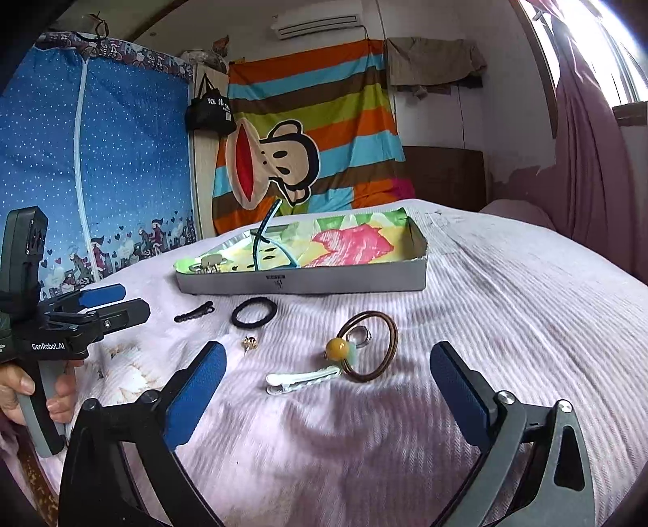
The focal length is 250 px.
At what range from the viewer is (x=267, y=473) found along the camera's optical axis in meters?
0.106

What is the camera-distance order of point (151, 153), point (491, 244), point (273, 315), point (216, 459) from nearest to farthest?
point (216, 459) → point (273, 315) → point (491, 244) → point (151, 153)

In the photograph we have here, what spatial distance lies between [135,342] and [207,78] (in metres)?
1.844

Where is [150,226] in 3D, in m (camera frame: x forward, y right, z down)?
(0.965, -0.839, -0.228)

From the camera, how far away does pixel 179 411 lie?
2.50 inches

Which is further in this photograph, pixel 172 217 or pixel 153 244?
pixel 172 217

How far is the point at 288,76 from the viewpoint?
1.472 metres

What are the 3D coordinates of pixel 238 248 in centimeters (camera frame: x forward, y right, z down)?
(49.4, -18.1, -5.2)

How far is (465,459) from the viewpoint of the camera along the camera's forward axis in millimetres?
75

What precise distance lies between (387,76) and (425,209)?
5.216 ft

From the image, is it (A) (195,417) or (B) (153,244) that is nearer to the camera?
(A) (195,417)

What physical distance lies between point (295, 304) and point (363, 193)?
1.362m

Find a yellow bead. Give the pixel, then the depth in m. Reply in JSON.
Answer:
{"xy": [337, 349], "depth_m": 0.183}

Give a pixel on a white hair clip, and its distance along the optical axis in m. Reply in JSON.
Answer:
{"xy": [302, 379], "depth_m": 0.170}

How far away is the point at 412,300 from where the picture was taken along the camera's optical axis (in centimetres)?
23.5

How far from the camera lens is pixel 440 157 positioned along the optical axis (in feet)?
4.963

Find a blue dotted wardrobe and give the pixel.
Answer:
(122, 142)

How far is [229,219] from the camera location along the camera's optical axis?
5.039 feet

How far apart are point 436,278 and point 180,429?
27.1cm

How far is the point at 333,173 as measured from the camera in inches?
61.55
